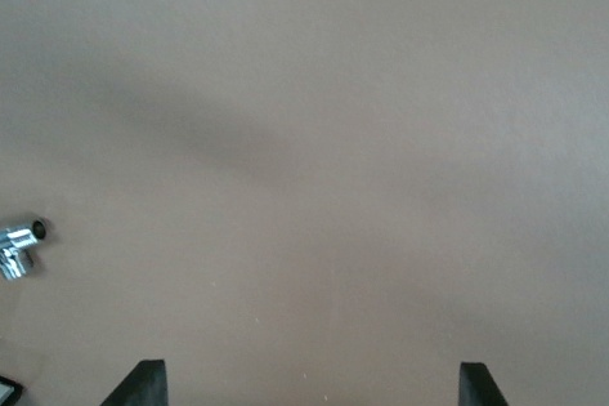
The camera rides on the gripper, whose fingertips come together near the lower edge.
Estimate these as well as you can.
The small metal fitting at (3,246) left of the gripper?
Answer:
yes
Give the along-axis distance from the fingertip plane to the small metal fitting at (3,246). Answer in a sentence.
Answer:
Along the gripper's pointing direction, the small metal fitting at (3,246) lies ahead of the fingertips by 18 centimeters.
